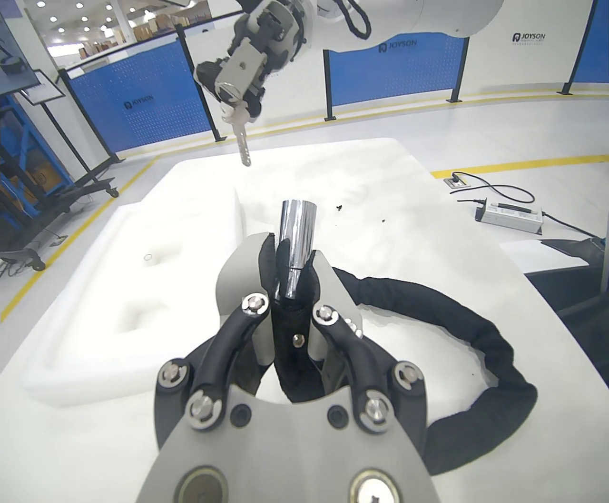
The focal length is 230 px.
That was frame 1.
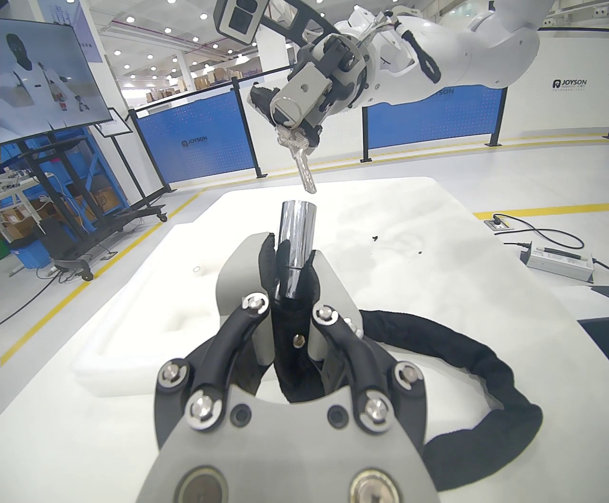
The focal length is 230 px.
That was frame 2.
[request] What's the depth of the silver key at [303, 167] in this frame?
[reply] That's 15.1 cm.
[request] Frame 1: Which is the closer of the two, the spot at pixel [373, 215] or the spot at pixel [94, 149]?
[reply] The spot at pixel [373, 215].
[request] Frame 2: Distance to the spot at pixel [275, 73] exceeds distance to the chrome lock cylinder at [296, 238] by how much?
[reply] Approximately 249.1 cm.
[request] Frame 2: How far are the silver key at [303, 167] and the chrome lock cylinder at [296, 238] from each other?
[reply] Estimated: 6.1 cm.
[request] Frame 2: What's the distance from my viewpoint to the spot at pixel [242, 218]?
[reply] The camera is 52.8 cm from the spot at pixel [242, 218].
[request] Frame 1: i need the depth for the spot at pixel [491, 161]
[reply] 156.6 cm, roughly.
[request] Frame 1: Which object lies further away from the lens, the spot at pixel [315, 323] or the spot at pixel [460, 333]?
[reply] The spot at pixel [460, 333] is further away.
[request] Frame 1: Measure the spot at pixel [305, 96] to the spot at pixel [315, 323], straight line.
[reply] 319.8 cm or so.
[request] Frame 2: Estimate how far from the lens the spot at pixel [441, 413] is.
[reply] The depth is 16.7 cm.
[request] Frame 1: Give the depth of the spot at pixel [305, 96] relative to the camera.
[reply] Somewhere near 264.3 cm.
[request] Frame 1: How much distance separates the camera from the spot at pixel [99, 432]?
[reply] The spot at pixel [99, 432] sits about 17.8 cm away.
